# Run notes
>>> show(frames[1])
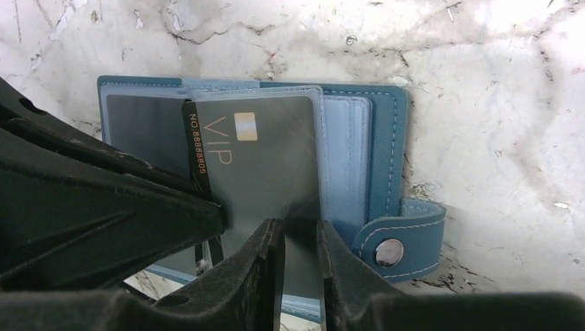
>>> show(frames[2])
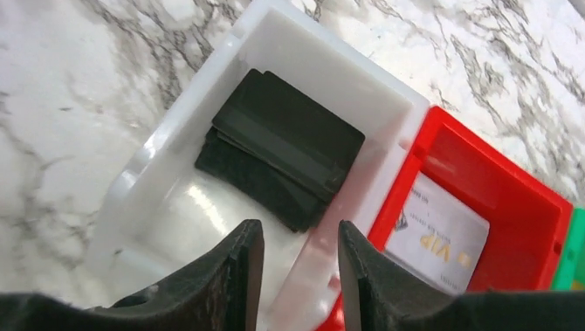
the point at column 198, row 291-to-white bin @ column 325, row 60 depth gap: 15 centimetres.
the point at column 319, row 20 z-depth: 32 centimetres.
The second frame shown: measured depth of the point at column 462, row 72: 34 centimetres.
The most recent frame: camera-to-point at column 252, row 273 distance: 12 centimetres.
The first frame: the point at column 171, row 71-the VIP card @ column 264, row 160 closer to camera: The VIP card @ column 264, row 160.
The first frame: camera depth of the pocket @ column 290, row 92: 14 centimetres.
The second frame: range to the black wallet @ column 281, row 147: 26 centimetres.
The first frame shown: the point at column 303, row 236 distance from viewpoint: 15 centimetres.
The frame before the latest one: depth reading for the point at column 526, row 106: 11 centimetres.
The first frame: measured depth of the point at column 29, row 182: 12 centimetres.
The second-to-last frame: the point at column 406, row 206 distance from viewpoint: 14 centimetres.
